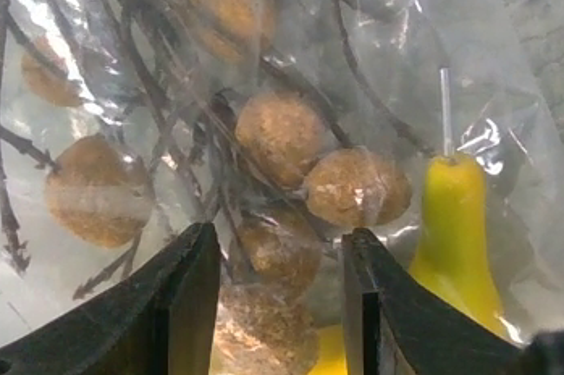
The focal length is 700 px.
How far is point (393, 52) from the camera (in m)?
0.16
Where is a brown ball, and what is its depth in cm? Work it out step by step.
Pixel: (356, 186)
Edge pixels: (306, 192), (407, 182)
Size in the image = √((407 - 306)² + (192 - 182)²) = 101 px
Physical size ≈ 2.3 cm
Distance from the camera = focal length × physical size / size in the image = 700 × 2.3 / 101 = 15.9 cm
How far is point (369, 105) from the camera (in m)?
0.16
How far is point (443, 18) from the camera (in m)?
0.15
